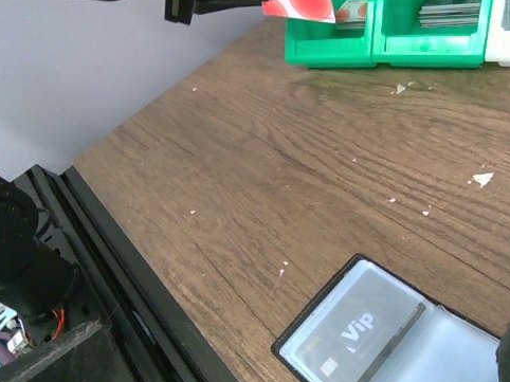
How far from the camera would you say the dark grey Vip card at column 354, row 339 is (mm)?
287 mm
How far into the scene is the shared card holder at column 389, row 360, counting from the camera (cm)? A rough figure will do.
27 cm
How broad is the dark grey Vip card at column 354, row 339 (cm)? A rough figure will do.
5 cm
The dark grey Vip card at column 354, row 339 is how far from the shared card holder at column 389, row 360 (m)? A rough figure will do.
0.03 m
